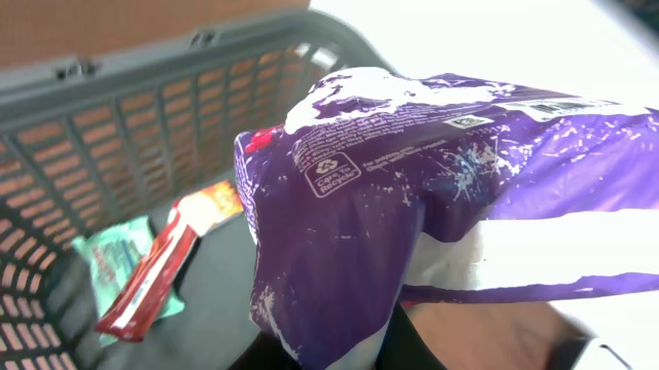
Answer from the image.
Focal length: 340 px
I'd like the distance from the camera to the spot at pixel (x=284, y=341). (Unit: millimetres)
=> 61
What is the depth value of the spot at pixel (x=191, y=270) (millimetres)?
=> 434
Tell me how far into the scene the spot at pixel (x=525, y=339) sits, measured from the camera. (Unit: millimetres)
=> 597
